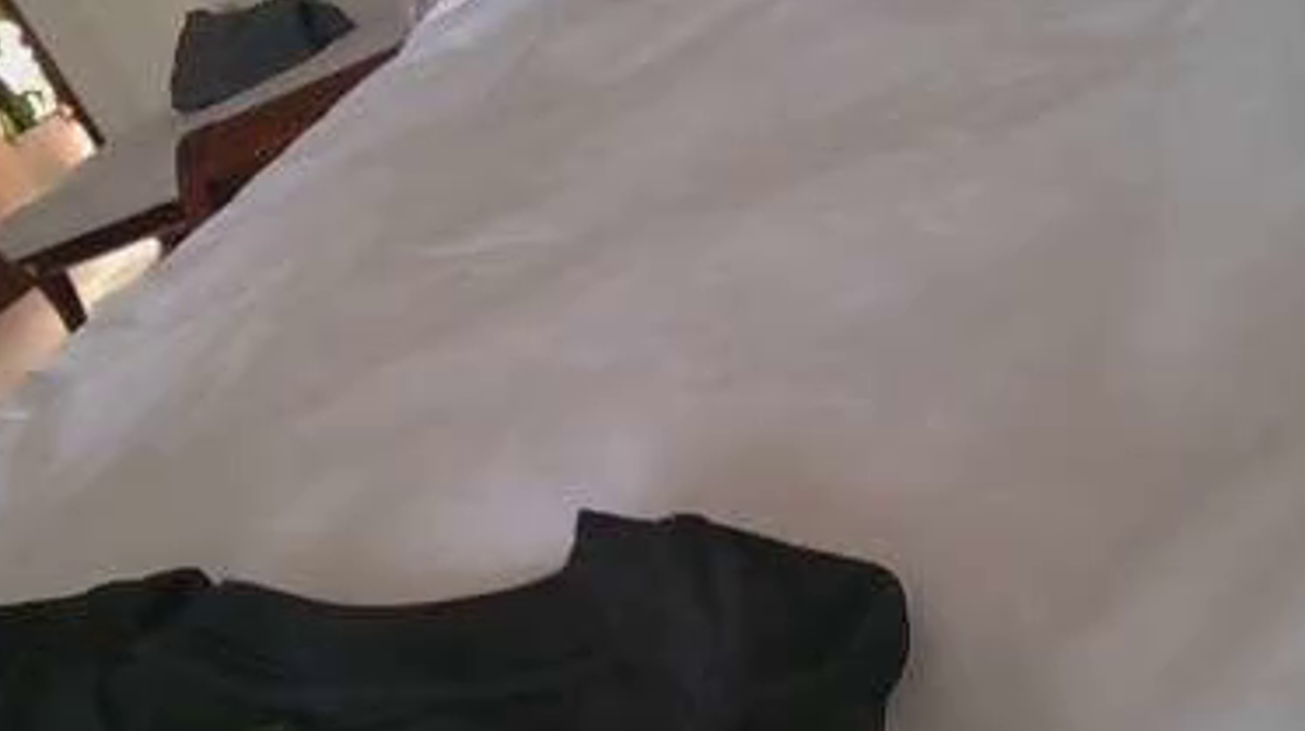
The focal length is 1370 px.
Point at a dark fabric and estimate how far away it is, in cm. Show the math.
Location: (229, 47)
Opposite edges: (172, 71), (328, 0)
Apparent size = √((328 - 172)² + (71 - 0)²) = 171 px
True size ≈ 45.4 cm
Distance from the camera = focal length · true size / apparent size = 1370 · 45.4 / 171 = 363.7 cm
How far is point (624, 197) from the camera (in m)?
0.52
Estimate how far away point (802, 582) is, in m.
0.25
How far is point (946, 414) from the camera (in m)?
0.30
